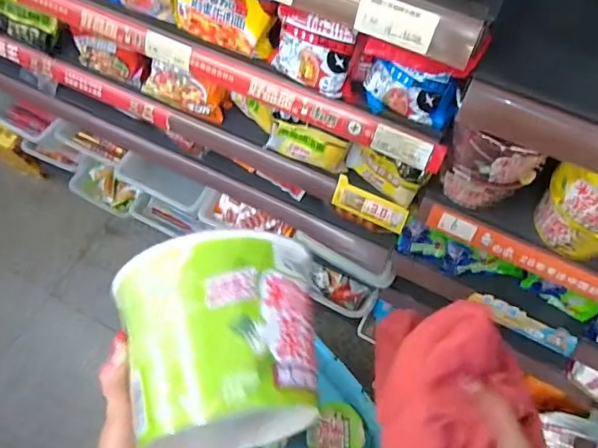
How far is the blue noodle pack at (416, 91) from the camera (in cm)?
59.5
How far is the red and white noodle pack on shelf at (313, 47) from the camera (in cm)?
58.5
